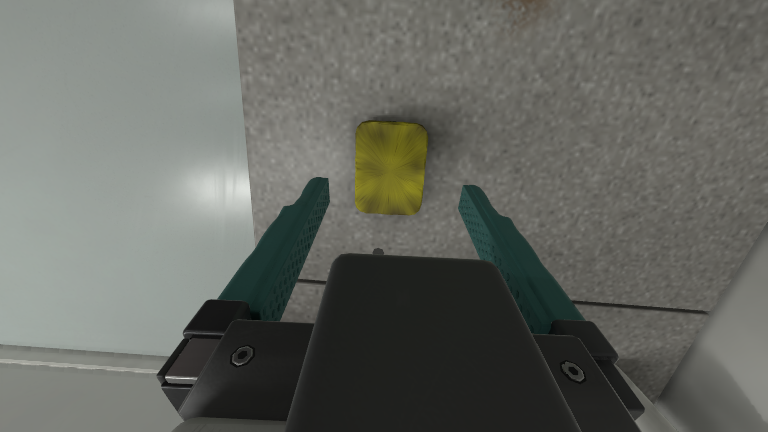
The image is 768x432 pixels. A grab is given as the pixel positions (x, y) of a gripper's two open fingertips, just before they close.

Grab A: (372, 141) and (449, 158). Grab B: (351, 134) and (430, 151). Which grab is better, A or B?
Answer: B

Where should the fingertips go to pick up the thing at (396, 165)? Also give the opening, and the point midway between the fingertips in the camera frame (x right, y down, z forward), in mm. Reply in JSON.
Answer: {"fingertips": [[347, 164], [432, 169]], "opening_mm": 87, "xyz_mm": [6, -51, 279]}

